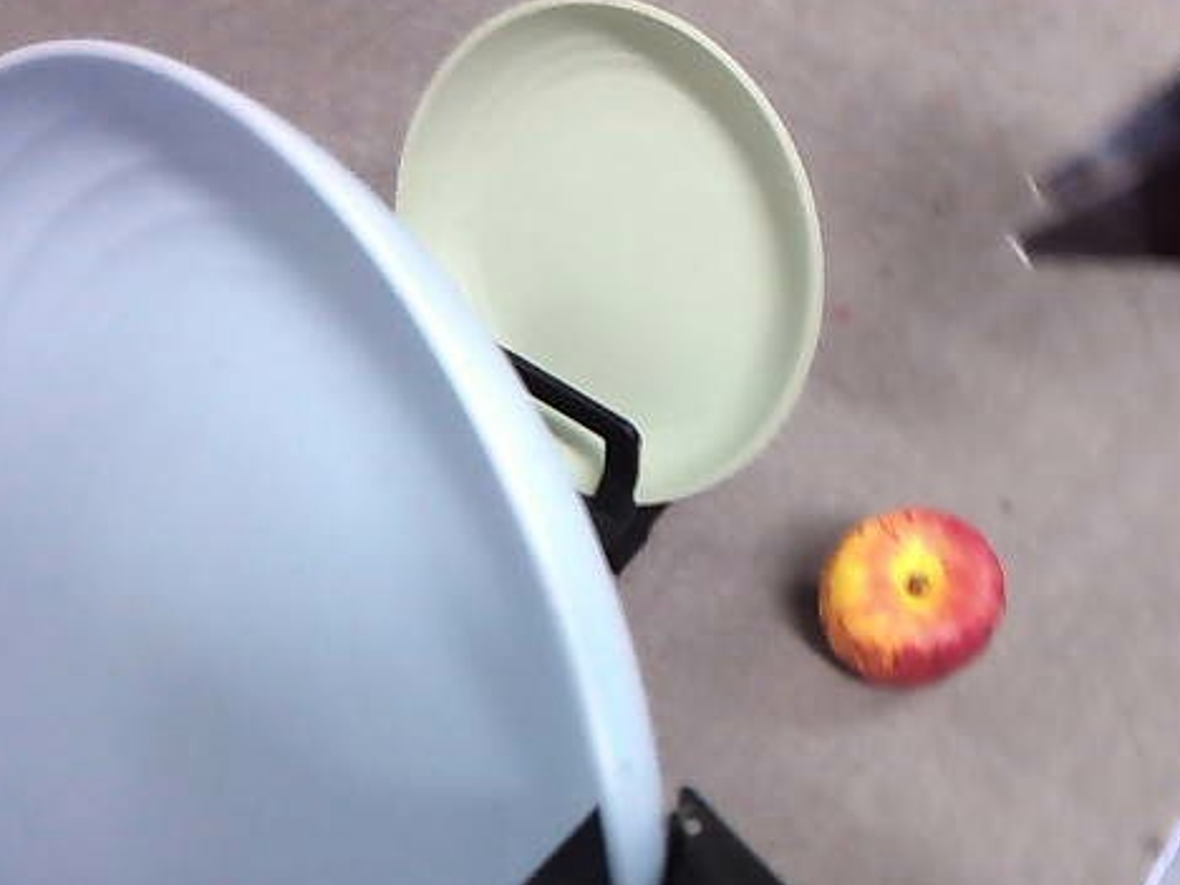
**What's the z-distance of the apple from the camera? Report lengths in meters. Answer in a sentence.**
It's 0.448 m away.

**From this photo, how wide is the apple? Report lengths in meters. Tell me briefly.**
Close to 0.071 m.

